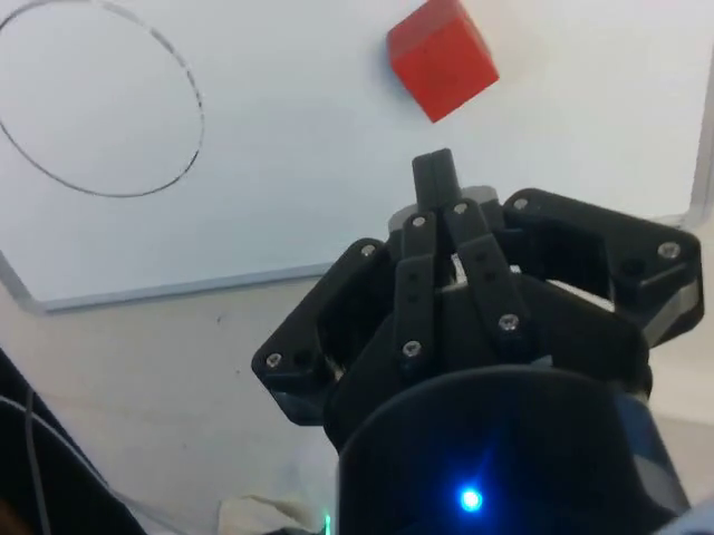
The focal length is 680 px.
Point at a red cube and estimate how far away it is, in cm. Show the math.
Pixel: (440, 56)
Edge pixels: (401, 82), (477, 30)
Size in pixels = √((477 - 401)² + (82 - 30)²) = 92 px
Real size ≈ 5.3 cm
Depth = focal length · real size / size in pixels = 680 · 5.3 / 92 = 39.2 cm
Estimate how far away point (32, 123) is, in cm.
50.0
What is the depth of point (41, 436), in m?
0.86
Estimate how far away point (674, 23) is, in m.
0.44
